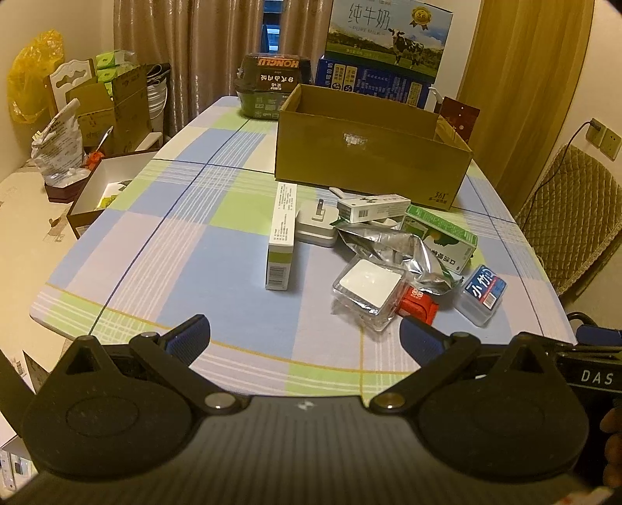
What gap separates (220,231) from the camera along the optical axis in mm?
402

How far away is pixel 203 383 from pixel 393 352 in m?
0.275

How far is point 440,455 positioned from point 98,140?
144.0 centimetres

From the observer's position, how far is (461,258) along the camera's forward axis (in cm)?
39.3

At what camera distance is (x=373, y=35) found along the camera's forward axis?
1.706ft

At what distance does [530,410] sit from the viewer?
4.5cm

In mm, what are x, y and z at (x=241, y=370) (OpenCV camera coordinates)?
(-69, 121, 264)

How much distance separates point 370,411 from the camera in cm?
5.7

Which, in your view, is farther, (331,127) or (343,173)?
(343,173)

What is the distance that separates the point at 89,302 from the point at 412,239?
42.5 centimetres

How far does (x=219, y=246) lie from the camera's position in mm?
380

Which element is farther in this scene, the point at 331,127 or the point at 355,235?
the point at 331,127

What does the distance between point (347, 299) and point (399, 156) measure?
27.5 cm

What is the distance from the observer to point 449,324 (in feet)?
1.095

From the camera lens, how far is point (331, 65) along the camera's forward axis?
580 millimetres

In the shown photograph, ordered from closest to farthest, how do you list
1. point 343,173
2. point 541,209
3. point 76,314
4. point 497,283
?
point 76,314 → point 497,283 → point 343,173 → point 541,209

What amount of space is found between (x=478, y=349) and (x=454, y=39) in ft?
3.903

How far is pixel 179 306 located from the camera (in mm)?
304

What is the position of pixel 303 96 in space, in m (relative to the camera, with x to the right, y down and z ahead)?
(-0.018, -0.330, 0.572)

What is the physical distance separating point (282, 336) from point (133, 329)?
17.0cm

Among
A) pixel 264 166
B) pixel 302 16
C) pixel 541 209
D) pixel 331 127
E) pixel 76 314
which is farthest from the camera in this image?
pixel 302 16

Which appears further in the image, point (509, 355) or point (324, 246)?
point (324, 246)

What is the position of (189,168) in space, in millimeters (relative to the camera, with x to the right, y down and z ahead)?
(-233, -152, 510)
